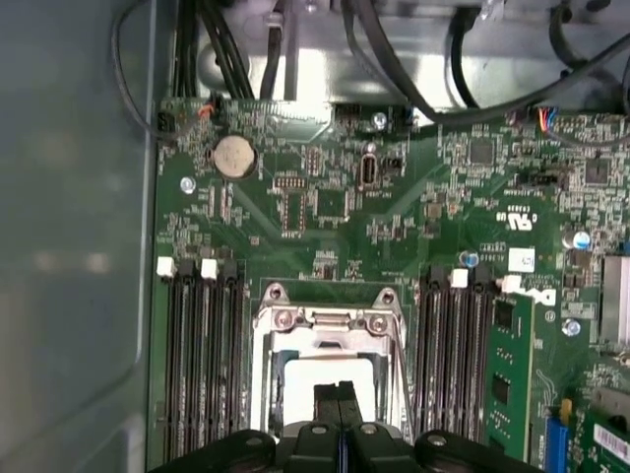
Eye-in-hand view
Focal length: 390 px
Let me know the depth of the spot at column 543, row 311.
Roughly 19.4 centimetres from the viewpoint.
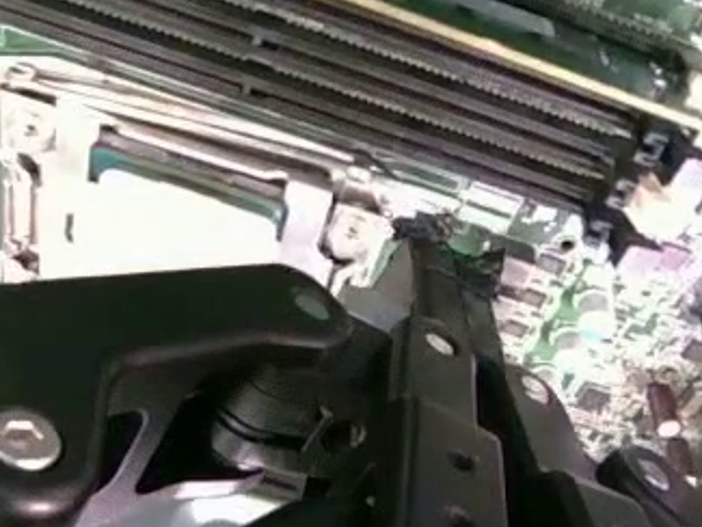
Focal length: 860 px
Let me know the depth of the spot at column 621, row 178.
Roughly 15.8 centimetres from the viewpoint.
